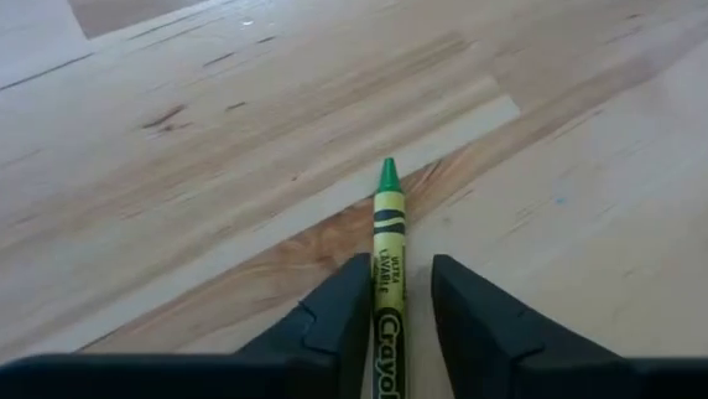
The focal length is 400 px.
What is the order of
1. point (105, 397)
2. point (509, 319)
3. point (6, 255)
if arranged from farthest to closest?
point (6, 255), point (509, 319), point (105, 397)

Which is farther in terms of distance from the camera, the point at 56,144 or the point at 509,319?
the point at 56,144

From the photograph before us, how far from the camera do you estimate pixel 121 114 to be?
0.325ft

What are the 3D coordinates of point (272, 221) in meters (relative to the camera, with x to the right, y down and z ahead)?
(-0.018, 0.005, 0.092)

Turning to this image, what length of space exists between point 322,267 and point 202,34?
2.78 inches

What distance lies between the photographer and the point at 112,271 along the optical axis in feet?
0.287

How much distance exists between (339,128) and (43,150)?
0.228 ft

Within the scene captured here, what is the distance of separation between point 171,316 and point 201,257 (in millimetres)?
14

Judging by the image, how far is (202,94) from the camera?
0.331 feet

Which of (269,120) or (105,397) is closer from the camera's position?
(105,397)

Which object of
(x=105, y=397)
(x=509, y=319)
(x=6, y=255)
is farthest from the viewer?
(x=6, y=255)

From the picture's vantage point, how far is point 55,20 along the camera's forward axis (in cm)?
10.7

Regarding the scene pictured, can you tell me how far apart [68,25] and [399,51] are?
8.7cm

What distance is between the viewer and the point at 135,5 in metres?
0.109

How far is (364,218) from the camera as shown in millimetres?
91

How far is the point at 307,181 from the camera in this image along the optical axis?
93mm

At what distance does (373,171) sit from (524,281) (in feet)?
0.145

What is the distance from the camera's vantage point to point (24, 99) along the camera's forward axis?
3.91 inches

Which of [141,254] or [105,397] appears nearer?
[105,397]

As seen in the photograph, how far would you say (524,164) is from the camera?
0.101m

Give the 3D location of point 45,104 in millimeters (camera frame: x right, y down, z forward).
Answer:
(-75, -23, 99)

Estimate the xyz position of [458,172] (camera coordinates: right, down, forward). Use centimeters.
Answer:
(2.5, -0.6, 9.6)

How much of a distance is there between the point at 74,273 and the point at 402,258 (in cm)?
7.1
